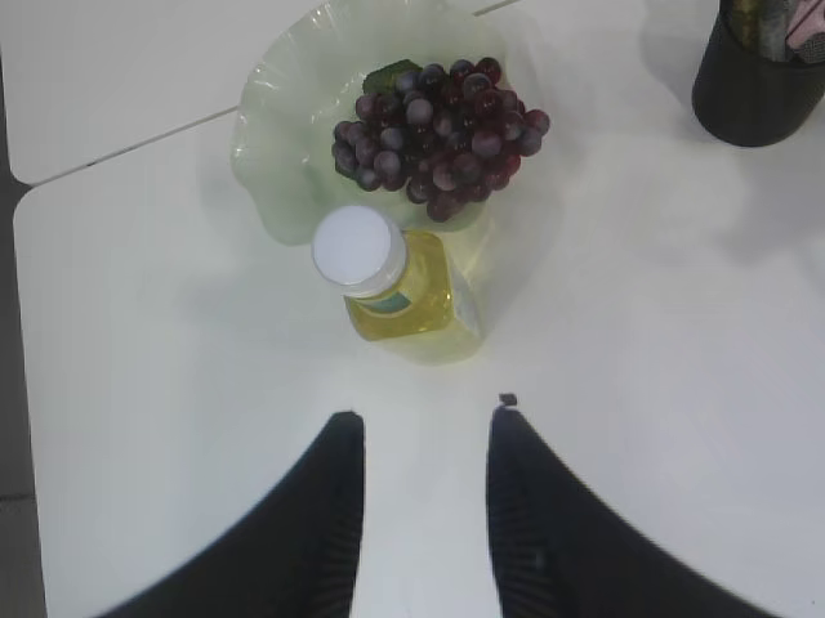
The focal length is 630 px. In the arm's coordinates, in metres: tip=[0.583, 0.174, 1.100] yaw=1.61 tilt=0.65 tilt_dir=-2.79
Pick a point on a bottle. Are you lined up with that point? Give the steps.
Bottle: pixel (407, 299)
Where the gripper would land if lowered straight down: (532, 458)
Offset right in the picture ≈ -0.051 m
Offset up in the picture ≈ 0.079 m
Picture right, in the arm's axes = (cos(yaw), sin(yaw)) = (cos(1.61), sin(1.61)) = (-0.039, 0.999)
Picture up, in the arm's axes = (-sin(yaw), cos(yaw)) = (-0.999, -0.039)
Move = offset right × picture right + offset up × picture up = -0.051 × (-0.039, 0.999) + 0.079 × (-0.999, -0.039) = (-0.077, -0.054) m
Goal = tip + move = (0.583, 0.174) + (-0.077, -0.054) = (0.506, 0.120) m
Distance to move = √((-0.077)² + (-0.054)²) = 0.094 m
Lined up (within 0.02 m)? 0.094 ≥ 0.02, so no
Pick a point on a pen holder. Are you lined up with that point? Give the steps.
Pen holder: pixel (752, 99)
Where the gripper would land if lowered straight down: (532, 458)
Offset right in the picture ≈ 0.147 m
Offset up in the picture ≈ 0.219 m
Picture right, in the arm's axes = (cos(yaw), sin(yaw)) = (cos(1.61), sin(1.61)) = (-0.039, 0.999)
Picture up, in the arm's axes = (-sin(yaw), cos(yaw)) = (-0.999, -0.039)
Move = offset right × picture right + offset up × picture up = 0.147 × (-0.039, 0.999) + 0.219 × (-0.999, -0.039) = (-0.225, 0.138) m
Goal = tip + move = (0.583, 0.174) + (-0.225, 0.138) = (0.358, 0.312) m
Distance to move = √((-0.225)² + 0.138²) = 0.264 m
Lined up (within 0.02 m)? 0.264 ≥ 0.02, so no
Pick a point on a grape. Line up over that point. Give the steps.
Grape: pixel (485, 140)
Where the gripper would land if lowered straight down: (532, 458)
Offset right in the picture ≈ -0.016 m
Offset up in the picture ≈ 0.190 m
Picture right, in the arm's axes = (cos(yaw), sin(yaw)) = (cos(1.61), sin(1.61)) = (-0.039, 0.999)
Picture up, in the arm's axes = (-sin(yaw), cos(yaw)) = (-0.999, -0.039)
Move = offset right × picture right + offset up × picture up = -0.016 × (-0.039, 0.999) + 0.190 × (-0.999, -0.039) = (-0.189, -0.023) m
Goal = tip + move = (0.583, 0.174) + (-0.189, -0.023) = (0.394, 0.151) m
Distance to move = √((-0.189)² + (-0.023)²) = 0.190 m
Lined up already (within 0.02 m)? 0.190 ≥ 0.02, so no
